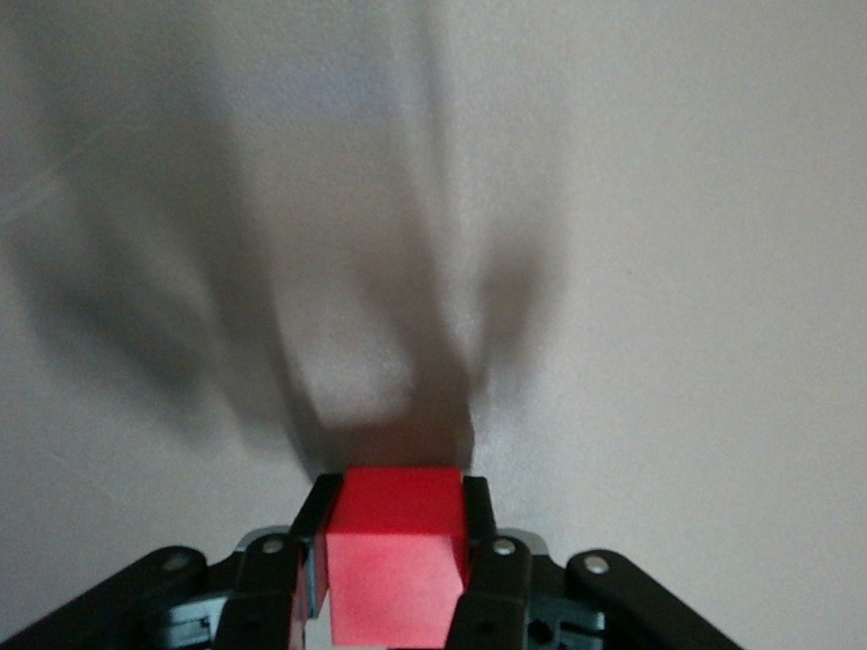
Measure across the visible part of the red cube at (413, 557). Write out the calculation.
True size ≈ 3.4 cm
Edges: (328, 557), (466, 557)
Size in the image = 466 - 328 = 138 px
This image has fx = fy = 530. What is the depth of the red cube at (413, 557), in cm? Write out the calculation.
Distance = focal length · true size / size in the image = 530 · 3.4 / 138 = 13.1 cm
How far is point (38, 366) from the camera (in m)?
0.135
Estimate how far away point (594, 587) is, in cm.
10.2
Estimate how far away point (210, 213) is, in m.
0.121
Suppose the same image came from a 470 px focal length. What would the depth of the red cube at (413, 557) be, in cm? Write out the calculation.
Distance = focal length · true size / size in the image = 470 · 3.4 / 138 = 11.6 cm
